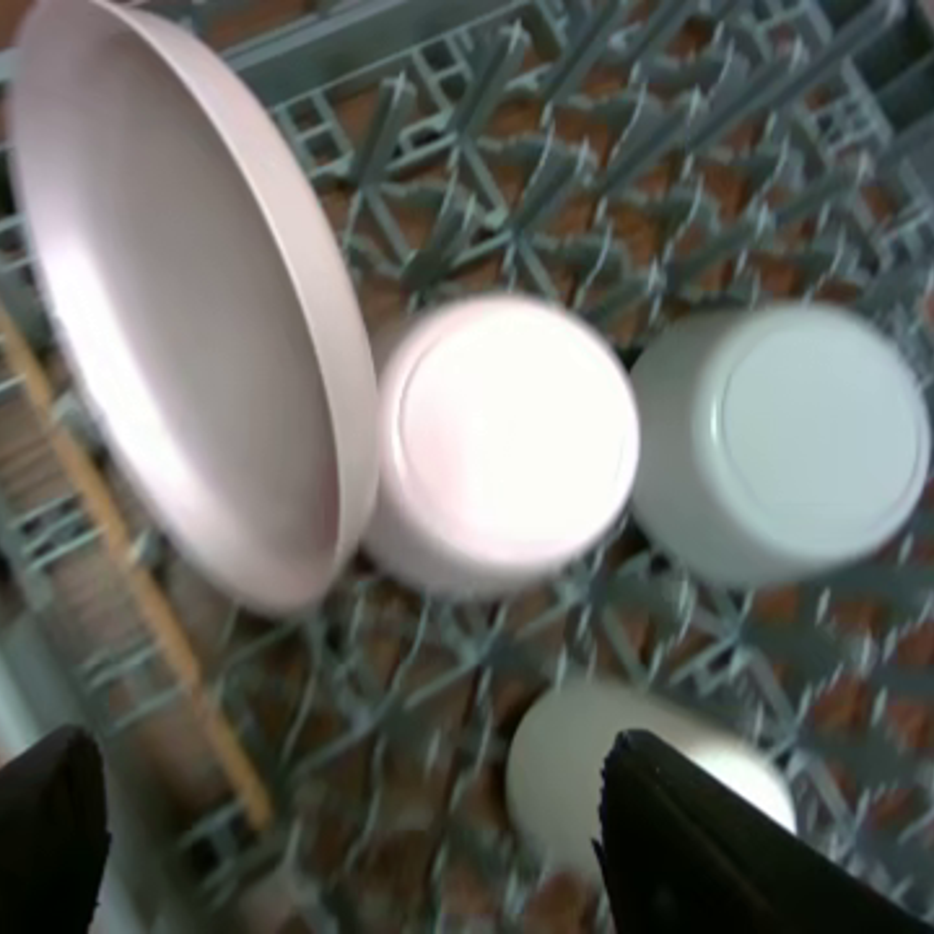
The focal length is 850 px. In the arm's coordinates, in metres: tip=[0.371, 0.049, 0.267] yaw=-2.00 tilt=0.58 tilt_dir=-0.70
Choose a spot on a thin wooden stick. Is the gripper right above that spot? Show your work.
Thin wooden stick: at (154, 605)
Where the gripper would land: (245, 623)
Error right in the picture ≈ -0.037 m
Error up in the picture ≈ 0.007 m
Picture right, in the arm's axes = (cos(yaw), sin(yaw)) = (cos(-2.00), sin(-2.00)) = (-0.416, -0.909)
Picture up, in the arm's axes = (-sin(yaw), cos(yaw)) = (0.909, -0.416)
Move = error right × picture right + error up × picture up = -0.037 × (-0.416, -0.909) + 0.007 × (0.909, -0.416) = (0.022, 0.031) m
Target = tip + move = (0.371, 0.049) + (0.022, 0.031) = (0.393, 0.080) m
Length of the move = √(0.022² + 0.031²) = 0.038 m
Lined up (within 0.02 m)? 0.038 ≥ 0.02, so no
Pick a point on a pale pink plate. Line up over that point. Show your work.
Pale pink plate: at (188, 310)
Where the gripper would land: (245, 623)
Error right in the picture ≈ -0.025 m
Error up in the picture ≈ 0.106 m
Picture right, in the arm's axes = (cos(yaw), sin(yaw)) = (cos(-2.00), sin(-2.00)) = (-0.416, -0.909)
Picture up, in the arm's axes = (-sin(yaw), cos(yaw)) = (0.909, -0.416)
Move = error right × picture right + error up × picture up = -0.025 × (-0.416, -0.909) + 0.106 × (0.909, -0.416) = (0.107, -0.021) m
Target = tip + move = (0.371, 0.049) + (0.107, -0.021) = (0.478, 0.028) m
Length of the move = √(0.107² + (-0.021)²) = 0.109 m
Lined up already (within 0.02 m)? 0.109 ≥ 0.02, so no
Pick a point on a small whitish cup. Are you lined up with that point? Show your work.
Small whitish cup: at (582, 748)
Where the gripper would land: (245, 623)
Error right in the picture ≈ 0.116 m
Error up in the picture ≈ -0.039 m
Picture right, in the arm's axes = (cos(yaw), sin(yaw)) = (cos(-2.00), sin(-2.00)) = (-0.416, -0.909)
Picture up, in the arm's axes = (-sin(yaw), cos(yaw)) = (0.909, -0.416)
Move = error right × picture right + error up × picture up = 0.116 × (-0.416, -0.909) + (-0.039) × (0.909, -0.416) = (-0.084, -0.089) m
Target = tip + move = (0.371, 0.049) + (-0.084, -0.089) = (0.287, -0.040) m
Length of the move = √((-0.084)² + (-0.089)²) = 0.122 m
Lined up (within 0.02 m)? 0.122 ≥ 0.02, so no
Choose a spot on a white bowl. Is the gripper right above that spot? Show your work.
White bowl: at (782, 444)
Where the gripper would land: (245, 623)
Error right in the picture ≈ 0.189 m
Error up in the picture ≈ 0.068 m
Picture right, in the arm's axes = (cos(yaw), sin(yaw)) = (cos(-2.00), sin(-2.00)) = (-0.416, -0.909)
Picture up, in the arm's axes = (-sin(yaw), cos(yaw)) = (0.909, -0.416)
Move = error right × picture right + error up × picture up = 0.189 × (-0.416, -0.909) + 0.068 × (0.909, -0.416) = (-0.017, -0.200) m
Target = tip + move = (0.371, 0.049) + (-0.017, -0.200) = (0.354, -0.151) m
Length of the move = √((-0.017)² + (-0.200)²) = 0.201 m
Lined up (within 0.02 m)? 0.201 ≥ 0.02, so no
